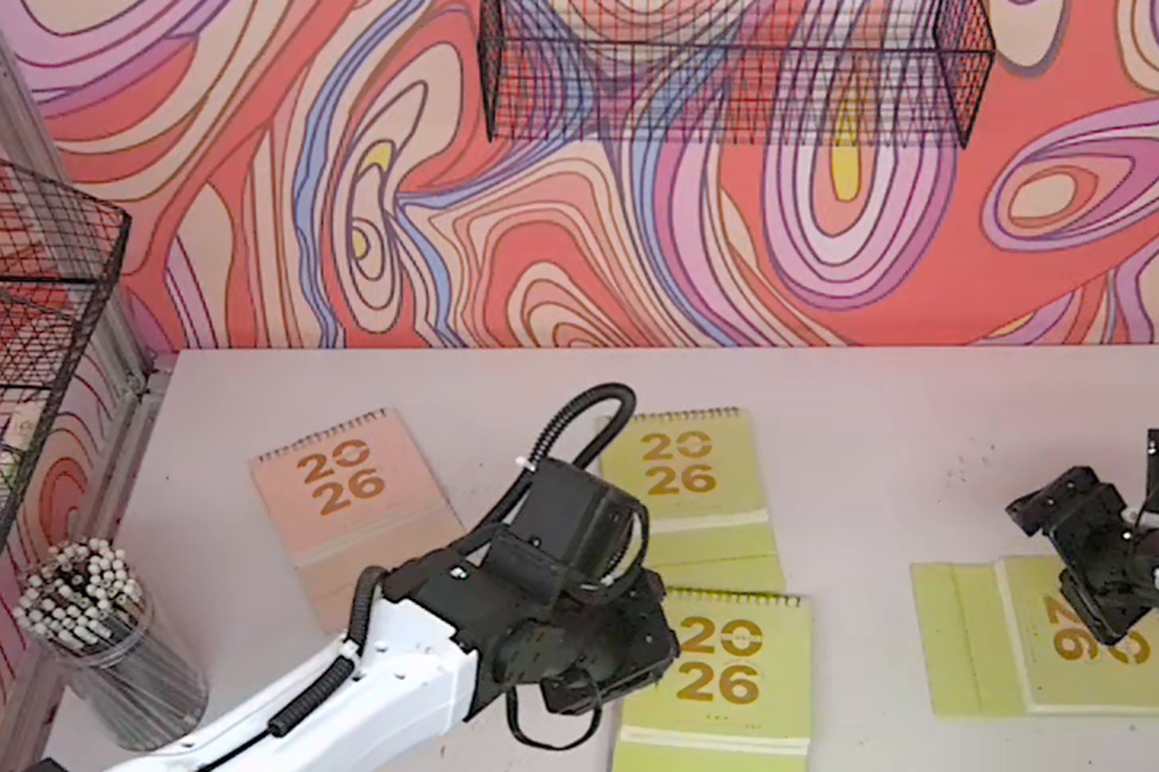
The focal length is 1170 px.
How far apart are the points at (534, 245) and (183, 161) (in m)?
0.333
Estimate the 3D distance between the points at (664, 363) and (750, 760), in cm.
48.8
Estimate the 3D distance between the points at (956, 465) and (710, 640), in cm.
33.0
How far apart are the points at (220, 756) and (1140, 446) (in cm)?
96.5
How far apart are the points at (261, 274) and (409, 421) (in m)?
0.214
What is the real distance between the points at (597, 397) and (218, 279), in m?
0.655
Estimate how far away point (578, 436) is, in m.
1.151
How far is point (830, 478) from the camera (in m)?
1.122
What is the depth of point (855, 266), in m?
1.184
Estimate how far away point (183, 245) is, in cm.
115.7
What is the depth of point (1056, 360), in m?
1.252
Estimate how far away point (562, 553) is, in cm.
65.4
